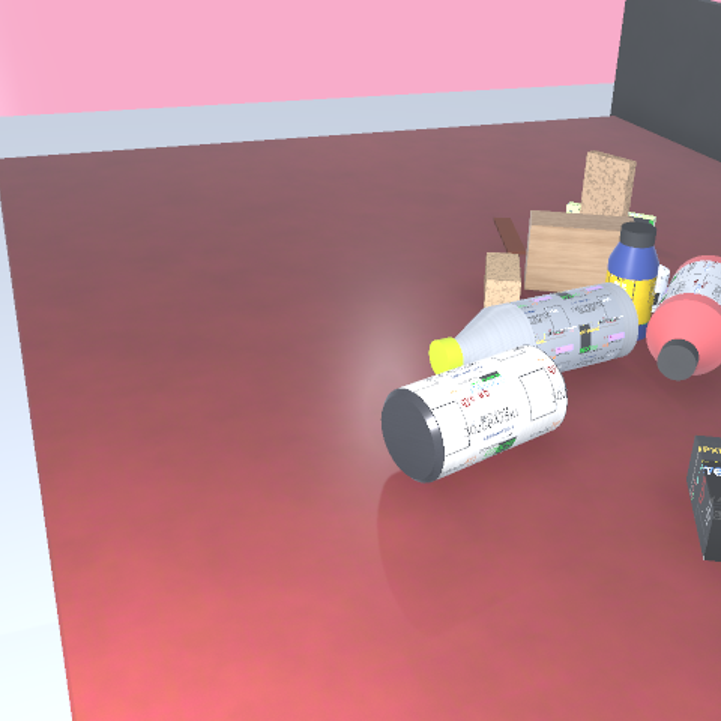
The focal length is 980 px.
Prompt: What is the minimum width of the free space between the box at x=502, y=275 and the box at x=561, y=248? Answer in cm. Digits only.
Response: 0.8

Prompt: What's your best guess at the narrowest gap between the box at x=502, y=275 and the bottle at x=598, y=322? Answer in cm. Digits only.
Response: 6.5

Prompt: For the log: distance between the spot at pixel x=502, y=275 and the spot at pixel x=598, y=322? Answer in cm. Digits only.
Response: 14.5

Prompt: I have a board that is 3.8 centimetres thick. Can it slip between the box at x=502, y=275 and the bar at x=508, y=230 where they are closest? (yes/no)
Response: Yes

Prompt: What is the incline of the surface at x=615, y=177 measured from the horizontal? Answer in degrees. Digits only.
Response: 90

